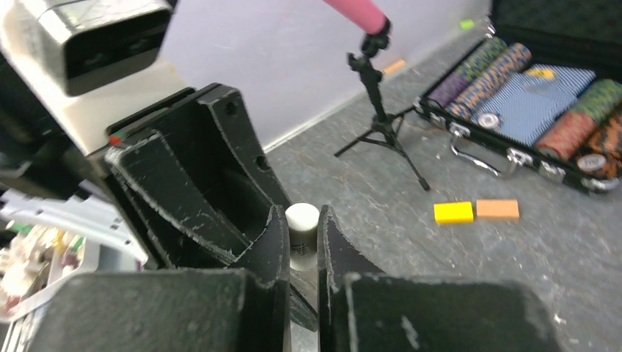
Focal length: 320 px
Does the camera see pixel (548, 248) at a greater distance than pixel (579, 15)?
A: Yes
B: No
B
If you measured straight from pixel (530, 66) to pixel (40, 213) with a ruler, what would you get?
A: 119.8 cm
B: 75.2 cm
B
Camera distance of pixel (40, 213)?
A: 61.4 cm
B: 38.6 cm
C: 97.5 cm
B
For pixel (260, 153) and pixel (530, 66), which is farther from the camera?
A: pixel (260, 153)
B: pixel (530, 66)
B
